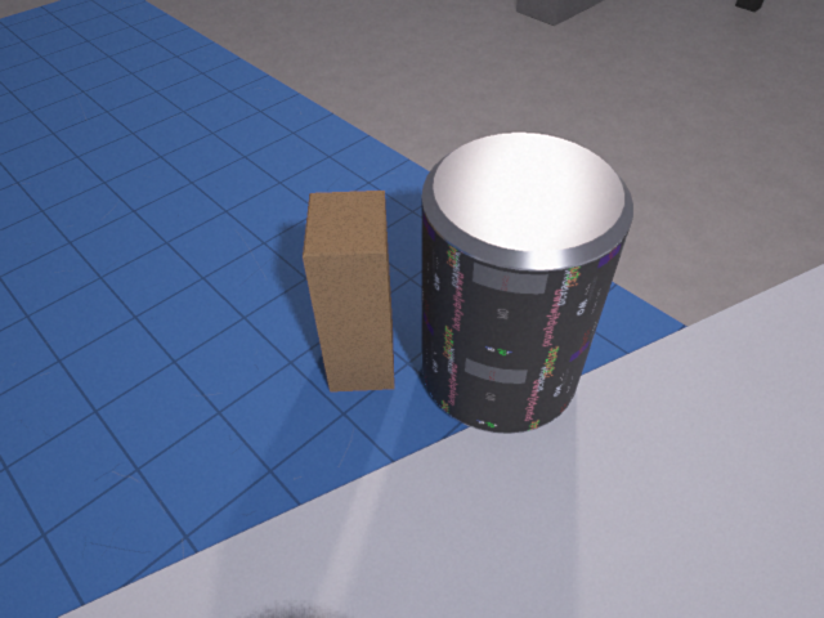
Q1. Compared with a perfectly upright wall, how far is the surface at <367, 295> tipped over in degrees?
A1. 0

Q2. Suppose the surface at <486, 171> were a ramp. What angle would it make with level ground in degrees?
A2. 0

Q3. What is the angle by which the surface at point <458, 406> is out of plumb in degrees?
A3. 0

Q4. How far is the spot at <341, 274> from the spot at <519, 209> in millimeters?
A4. 71

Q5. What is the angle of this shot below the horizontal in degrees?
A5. 49

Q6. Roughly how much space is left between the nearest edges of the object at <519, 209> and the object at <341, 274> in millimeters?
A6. 13

